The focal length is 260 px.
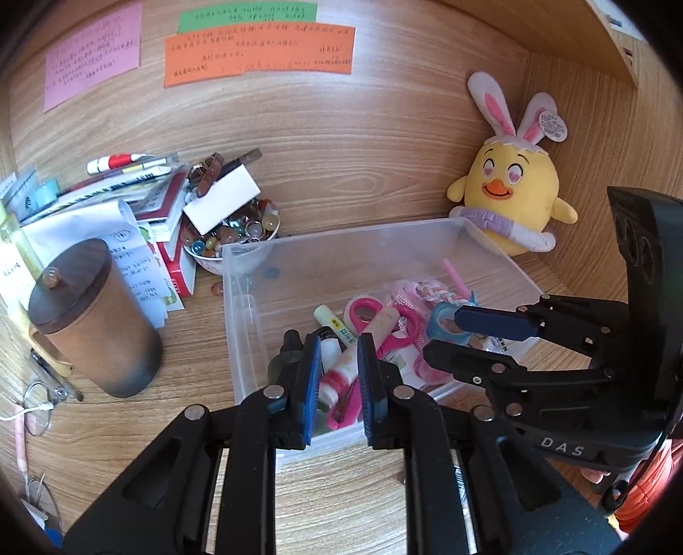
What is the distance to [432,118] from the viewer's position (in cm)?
30.6

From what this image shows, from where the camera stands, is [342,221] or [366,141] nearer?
[366,141]

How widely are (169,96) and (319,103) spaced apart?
0.172 metres

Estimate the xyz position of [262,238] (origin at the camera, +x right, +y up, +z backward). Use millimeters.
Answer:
(-79, 38, -252)

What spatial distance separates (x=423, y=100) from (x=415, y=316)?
28.2 cm

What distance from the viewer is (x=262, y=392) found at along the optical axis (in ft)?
0.257

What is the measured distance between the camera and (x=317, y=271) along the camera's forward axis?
0.819 feet

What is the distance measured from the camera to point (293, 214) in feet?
1.109

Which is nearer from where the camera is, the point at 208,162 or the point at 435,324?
the point at 435,324

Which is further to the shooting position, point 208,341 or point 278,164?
point 278,164

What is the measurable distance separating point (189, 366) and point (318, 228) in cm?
24.6

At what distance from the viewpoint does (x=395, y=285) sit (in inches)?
9.89

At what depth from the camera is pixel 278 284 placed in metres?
0.248

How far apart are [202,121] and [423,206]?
34.8cm

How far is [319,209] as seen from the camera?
0.348 meters

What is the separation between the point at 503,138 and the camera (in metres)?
0.288

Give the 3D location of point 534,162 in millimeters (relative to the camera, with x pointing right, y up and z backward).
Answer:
(259, 152, -256)

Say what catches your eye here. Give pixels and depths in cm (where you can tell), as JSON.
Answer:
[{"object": "clear plastic bin", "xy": [342, 243]}, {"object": "brown lidded mug", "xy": [94, 325]}, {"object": "white-and-red tube", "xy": [348, 367], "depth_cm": 15.4}, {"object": "yellow chick plush", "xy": [512, 201], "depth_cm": 28.0}]
